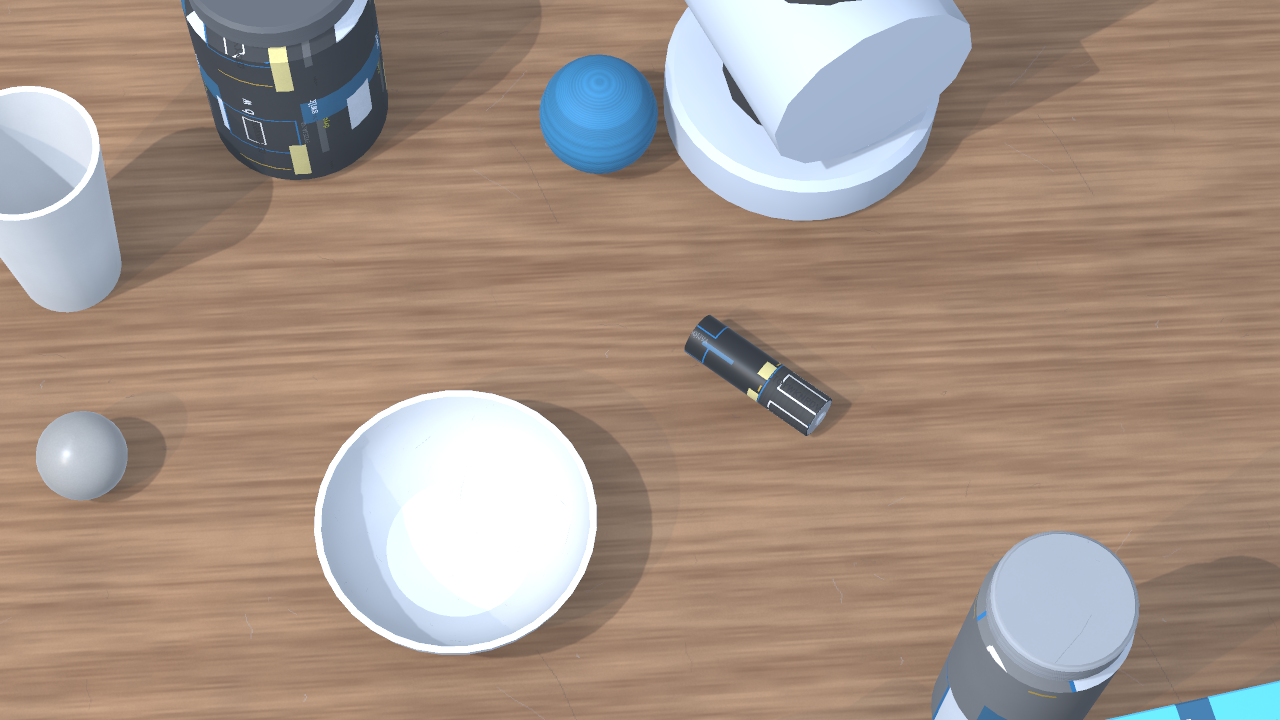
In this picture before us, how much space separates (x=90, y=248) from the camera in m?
1.005

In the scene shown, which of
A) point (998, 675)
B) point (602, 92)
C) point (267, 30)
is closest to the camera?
point (998, 675)

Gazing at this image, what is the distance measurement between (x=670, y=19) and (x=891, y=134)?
0.140 meters

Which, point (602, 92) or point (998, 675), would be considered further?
point (602, 92)

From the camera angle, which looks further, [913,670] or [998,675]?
[913,670]

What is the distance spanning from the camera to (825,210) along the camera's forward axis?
1071mm

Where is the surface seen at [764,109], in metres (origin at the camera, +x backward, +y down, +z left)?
(-0.997, -0.112, -0.055)

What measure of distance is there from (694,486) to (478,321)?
13.1 centimetres

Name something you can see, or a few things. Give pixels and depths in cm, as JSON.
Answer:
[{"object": "battery", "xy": [758, 375], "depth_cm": 102.4}, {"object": "ball", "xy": [598, 114], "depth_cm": 104.4}]

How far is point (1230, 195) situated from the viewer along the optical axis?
1.094m

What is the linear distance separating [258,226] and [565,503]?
212mm

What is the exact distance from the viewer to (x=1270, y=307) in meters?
1.068

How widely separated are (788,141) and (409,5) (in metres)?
0.235

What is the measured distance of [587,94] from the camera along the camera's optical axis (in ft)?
3.428

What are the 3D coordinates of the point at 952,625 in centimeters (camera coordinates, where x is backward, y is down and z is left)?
(-99.5, 11.8, -13.9)

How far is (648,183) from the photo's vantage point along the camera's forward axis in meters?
1.089

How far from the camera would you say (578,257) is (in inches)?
42.16

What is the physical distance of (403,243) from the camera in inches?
42.20
